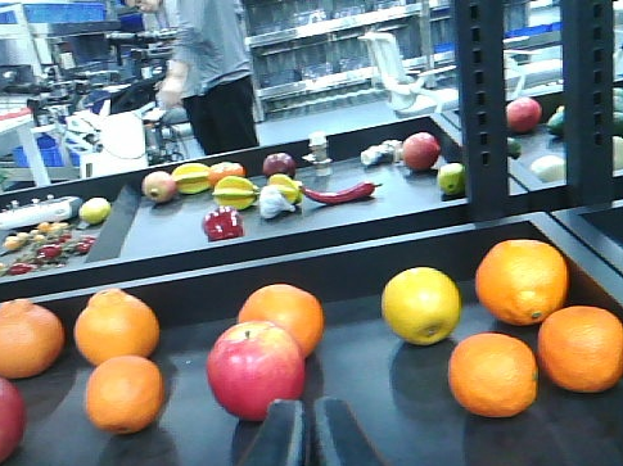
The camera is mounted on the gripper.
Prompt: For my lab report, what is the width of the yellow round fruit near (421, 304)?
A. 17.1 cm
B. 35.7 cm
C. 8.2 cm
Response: C

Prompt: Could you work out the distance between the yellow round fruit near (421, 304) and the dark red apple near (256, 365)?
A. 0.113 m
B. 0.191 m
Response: B

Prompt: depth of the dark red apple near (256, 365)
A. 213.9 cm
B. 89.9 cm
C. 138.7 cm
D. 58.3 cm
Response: D

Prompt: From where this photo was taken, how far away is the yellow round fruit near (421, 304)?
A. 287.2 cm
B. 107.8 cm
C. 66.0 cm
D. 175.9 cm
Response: C

